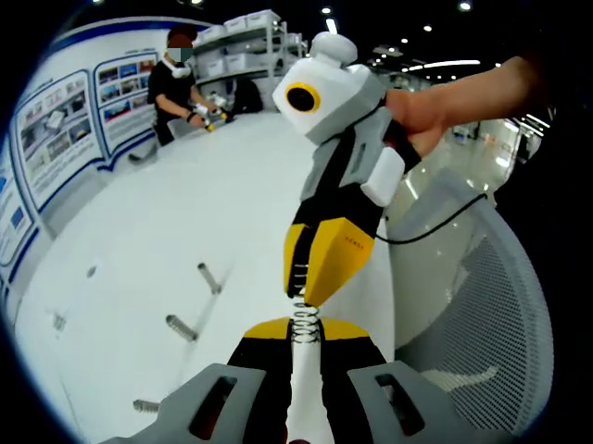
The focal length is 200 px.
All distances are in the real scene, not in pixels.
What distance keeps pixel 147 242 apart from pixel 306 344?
1.187 ft

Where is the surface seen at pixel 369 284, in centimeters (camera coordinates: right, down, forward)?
(9.8, 8.2, 25.7)

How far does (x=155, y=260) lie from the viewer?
287mm

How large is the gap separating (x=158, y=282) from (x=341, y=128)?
13.11 inches

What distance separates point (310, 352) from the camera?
190 mm

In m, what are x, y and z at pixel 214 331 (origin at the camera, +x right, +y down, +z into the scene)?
(-0.107, 0.133, 0.205)

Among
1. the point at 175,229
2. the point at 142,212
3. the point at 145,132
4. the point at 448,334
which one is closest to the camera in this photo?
the point at 448,334

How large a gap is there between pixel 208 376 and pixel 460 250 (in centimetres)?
29.1

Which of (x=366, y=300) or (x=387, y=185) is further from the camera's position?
(x=366, y=300)

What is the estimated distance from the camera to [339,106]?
118mm

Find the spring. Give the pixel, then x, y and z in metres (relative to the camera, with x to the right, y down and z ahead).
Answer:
[304, 318], at (0.003, 0.057, 0.112)

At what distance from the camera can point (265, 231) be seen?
34.4 centimetres

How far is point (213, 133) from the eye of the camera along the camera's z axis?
998 mm

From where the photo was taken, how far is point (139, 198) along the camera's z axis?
46.4cm

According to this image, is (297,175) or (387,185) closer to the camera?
(387,185)

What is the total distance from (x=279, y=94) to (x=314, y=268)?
0.424 feet

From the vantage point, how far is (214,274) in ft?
0.898

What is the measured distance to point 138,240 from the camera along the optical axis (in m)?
0.323
